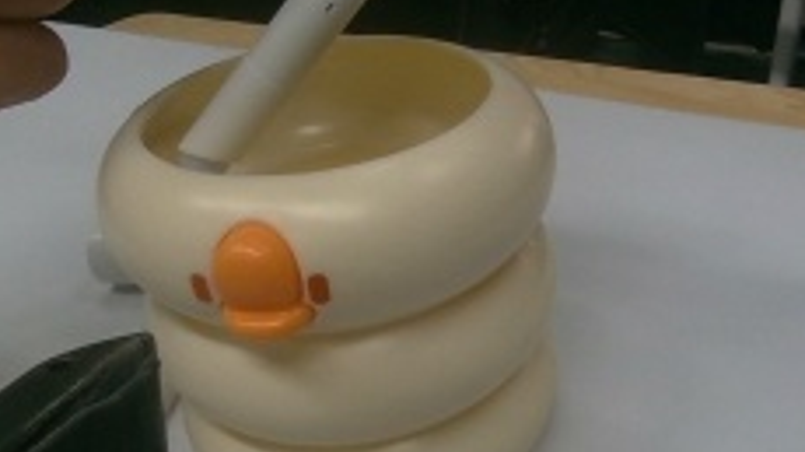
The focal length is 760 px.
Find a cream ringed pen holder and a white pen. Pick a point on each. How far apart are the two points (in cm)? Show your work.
Cream ringed pen holder: at (341, 268), depth ≈ 13.8 cm
White pen: at (271, 75), depth ≈ 15.2 cm
Gap in the image plane ≈ 4.3 cm
Depth gap = 15.2 - 13.8 = 1.4 cm
Distance = sqrt(gap in the image plane^2 + depth gap^2) = sqrt(4.3^2 + 1.4^2) = 4.5 cm
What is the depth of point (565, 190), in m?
0.33
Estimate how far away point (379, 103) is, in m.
0.21
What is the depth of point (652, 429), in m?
0.22
